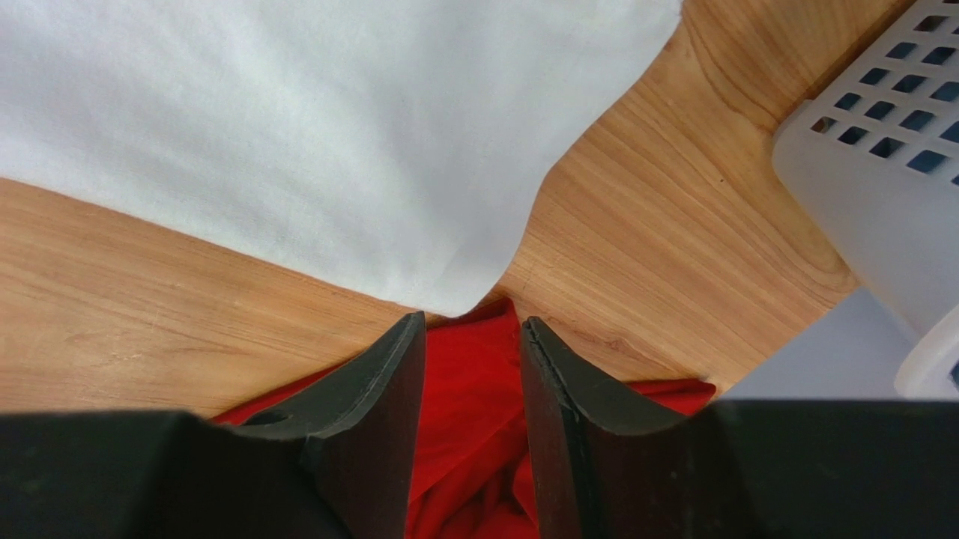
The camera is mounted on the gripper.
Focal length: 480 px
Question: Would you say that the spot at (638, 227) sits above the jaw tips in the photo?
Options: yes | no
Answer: yes

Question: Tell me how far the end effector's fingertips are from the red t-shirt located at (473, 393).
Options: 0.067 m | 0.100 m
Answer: 0.100 m

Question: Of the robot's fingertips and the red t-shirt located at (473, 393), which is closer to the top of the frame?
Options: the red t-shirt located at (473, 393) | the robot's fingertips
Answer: the robot's fingertips

